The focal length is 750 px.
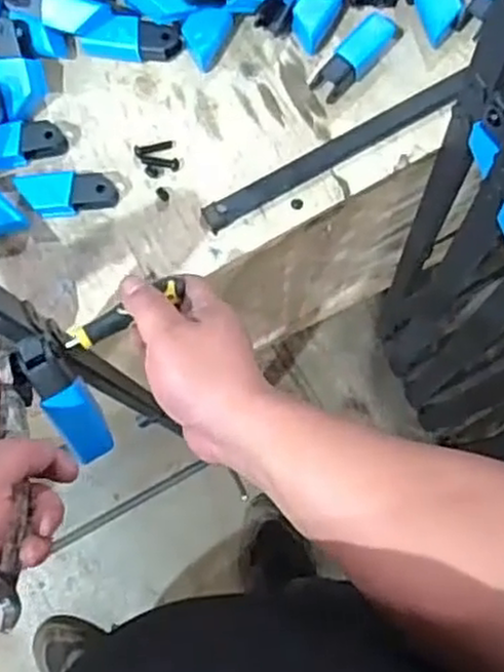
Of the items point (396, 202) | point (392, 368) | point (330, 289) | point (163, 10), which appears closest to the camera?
point (163, 10)

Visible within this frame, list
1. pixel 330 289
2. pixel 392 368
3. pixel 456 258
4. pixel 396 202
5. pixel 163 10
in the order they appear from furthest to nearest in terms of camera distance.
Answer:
pixel 392 368, pixel 330 289, pixel 396 202, pixel 456 258, pixel 163 10

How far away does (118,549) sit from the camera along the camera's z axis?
1372 millimetres

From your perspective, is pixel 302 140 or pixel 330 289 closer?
pixel 302 140

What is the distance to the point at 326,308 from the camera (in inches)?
52.68

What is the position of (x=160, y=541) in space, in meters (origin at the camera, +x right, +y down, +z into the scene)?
(-0.162, 0.361, 1.371)

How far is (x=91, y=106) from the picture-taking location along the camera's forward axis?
2.219 feet

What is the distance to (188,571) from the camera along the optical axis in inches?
53.70

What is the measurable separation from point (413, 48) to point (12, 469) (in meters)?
0.504

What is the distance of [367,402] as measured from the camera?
140.1 cm

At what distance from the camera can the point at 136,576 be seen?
136.8cm

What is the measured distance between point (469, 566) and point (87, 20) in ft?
1.796

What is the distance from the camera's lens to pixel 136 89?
67.8 centimetres

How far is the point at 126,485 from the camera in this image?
4.576 feet

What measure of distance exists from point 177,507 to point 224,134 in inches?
33.96

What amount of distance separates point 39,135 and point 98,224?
93mm

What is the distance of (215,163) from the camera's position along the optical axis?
66.0cm

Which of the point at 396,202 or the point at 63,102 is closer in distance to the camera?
the point at 63,102

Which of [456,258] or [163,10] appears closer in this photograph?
[163,10]

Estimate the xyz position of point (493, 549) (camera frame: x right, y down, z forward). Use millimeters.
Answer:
(110, 97, 352)

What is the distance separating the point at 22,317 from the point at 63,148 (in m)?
0.233

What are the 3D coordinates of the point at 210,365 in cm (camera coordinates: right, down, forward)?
(-2.4, 1.7, 45.2)

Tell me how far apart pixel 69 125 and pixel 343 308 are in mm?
767
